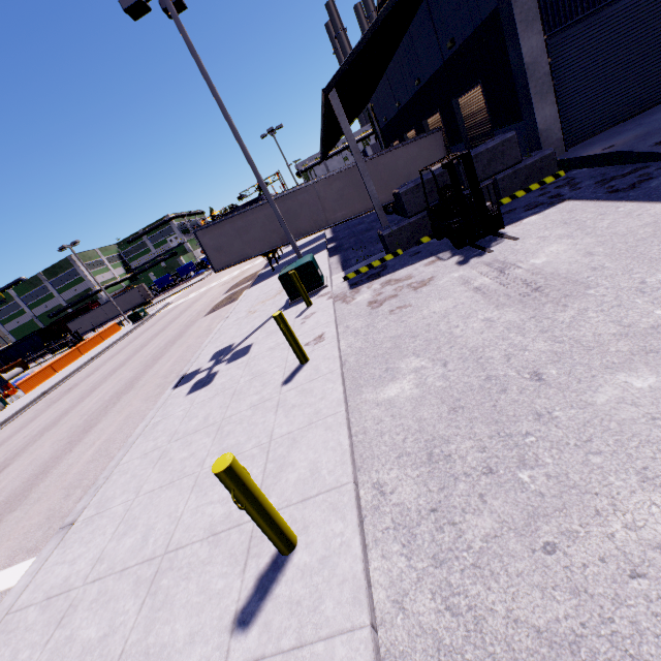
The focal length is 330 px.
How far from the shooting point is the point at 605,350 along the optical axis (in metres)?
3.76

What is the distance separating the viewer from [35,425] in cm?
1513

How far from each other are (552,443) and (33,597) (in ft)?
21.8

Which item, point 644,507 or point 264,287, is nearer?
point 644,507

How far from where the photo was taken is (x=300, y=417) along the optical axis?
517cm

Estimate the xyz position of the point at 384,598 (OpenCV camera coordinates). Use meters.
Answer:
(0.43, 2.14, 2.64)

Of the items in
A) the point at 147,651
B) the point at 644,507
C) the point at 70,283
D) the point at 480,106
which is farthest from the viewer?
the point at 70,283

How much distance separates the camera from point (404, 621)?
246 cm

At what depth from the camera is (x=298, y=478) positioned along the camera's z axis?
13.2 feet

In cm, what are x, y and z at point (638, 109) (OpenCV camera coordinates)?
(1039, -743, 1114)

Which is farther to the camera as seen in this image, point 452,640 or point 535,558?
point 535,558

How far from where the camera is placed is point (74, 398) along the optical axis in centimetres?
1636

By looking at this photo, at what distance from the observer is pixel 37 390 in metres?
23.5

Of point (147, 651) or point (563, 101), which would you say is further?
point (563, 101)

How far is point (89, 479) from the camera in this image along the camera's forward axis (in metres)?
7.40

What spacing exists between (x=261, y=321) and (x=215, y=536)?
8.09 m

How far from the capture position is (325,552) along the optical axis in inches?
120

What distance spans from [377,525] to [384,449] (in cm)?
93

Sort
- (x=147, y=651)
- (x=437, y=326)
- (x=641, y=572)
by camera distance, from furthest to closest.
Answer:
(x=437, y=326), (x=147, y=651), (x=641, y=572)

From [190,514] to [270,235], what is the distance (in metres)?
17.8

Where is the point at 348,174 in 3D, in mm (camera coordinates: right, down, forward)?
(1031, -8929, 18859)

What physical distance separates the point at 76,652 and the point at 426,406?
4.54 metres

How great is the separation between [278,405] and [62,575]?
364cm
